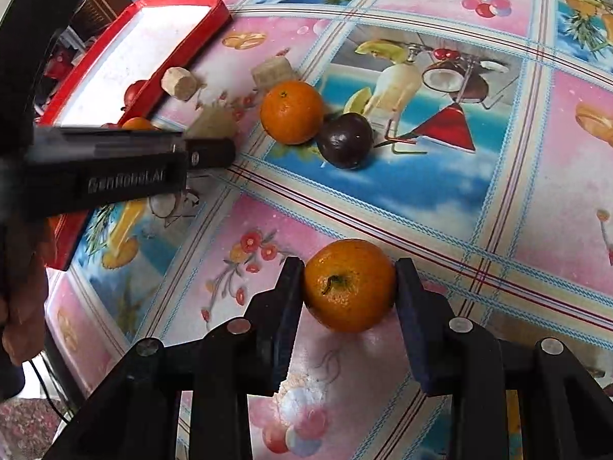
Input: Not the length, the width: how wide is the orange? A rough figure will do.
Output: around 3 cm
Input: depth from camera for the orange
A rough figure will do.
Output: around 10 cm
